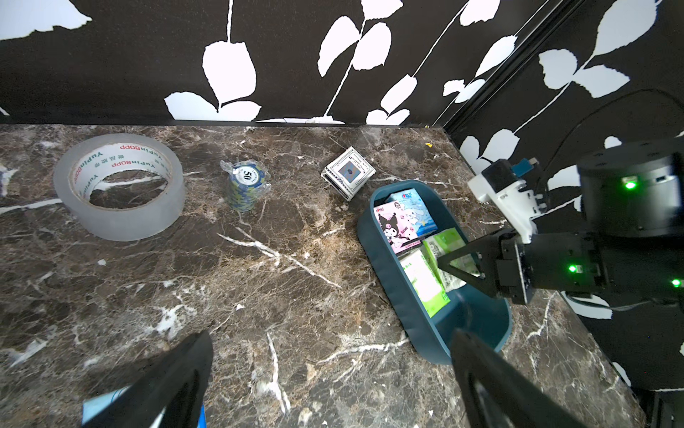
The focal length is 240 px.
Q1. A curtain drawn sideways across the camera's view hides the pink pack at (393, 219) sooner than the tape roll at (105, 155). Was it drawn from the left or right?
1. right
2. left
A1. 1

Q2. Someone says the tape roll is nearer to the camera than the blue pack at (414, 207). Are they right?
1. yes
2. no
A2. 1

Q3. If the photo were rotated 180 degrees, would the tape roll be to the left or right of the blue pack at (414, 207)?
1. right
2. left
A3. 1

